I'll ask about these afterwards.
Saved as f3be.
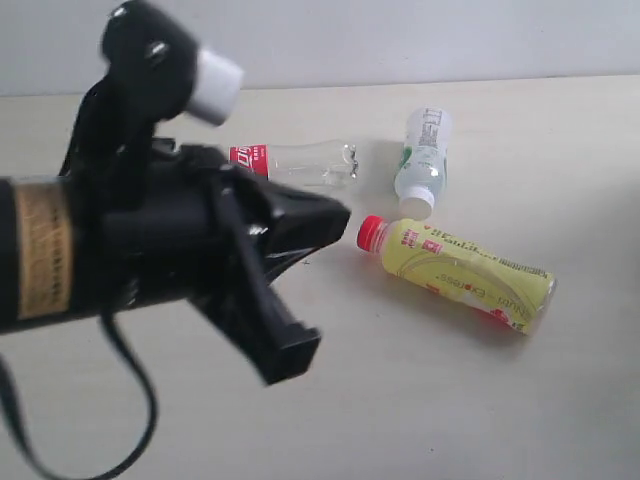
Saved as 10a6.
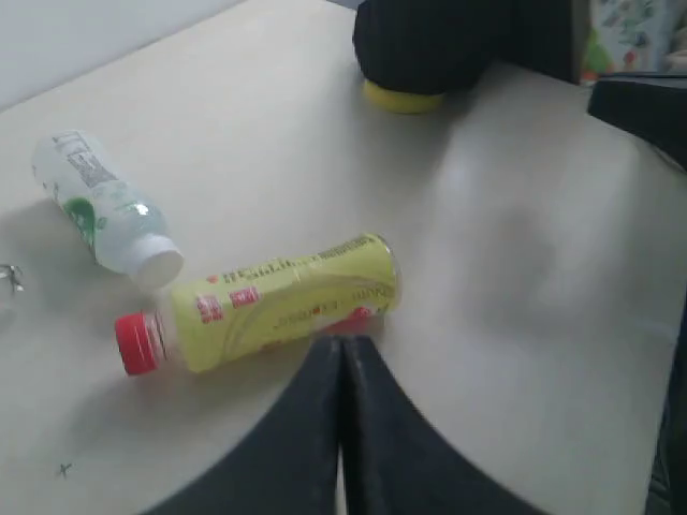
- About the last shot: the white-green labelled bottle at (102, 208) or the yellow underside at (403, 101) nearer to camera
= white-green labelled bottle
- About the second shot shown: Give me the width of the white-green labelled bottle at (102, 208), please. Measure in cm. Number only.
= 5.5
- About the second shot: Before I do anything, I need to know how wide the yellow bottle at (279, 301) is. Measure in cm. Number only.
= 5.7
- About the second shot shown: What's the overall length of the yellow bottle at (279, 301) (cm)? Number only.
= 19.6
